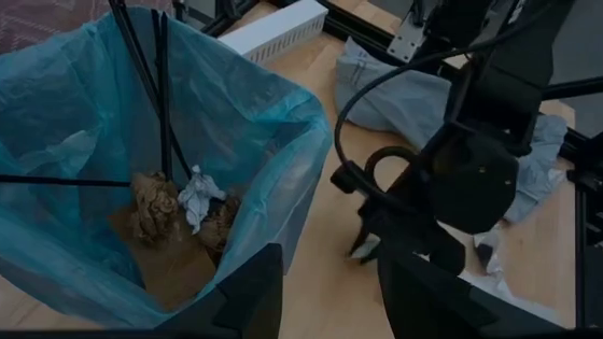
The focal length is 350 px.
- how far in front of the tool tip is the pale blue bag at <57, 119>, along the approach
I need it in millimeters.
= 153
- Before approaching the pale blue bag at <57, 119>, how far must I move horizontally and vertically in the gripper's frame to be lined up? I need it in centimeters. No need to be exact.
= left 19, then up 2
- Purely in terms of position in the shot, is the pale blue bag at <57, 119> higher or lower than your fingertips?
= higher
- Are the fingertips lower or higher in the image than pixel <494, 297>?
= higher
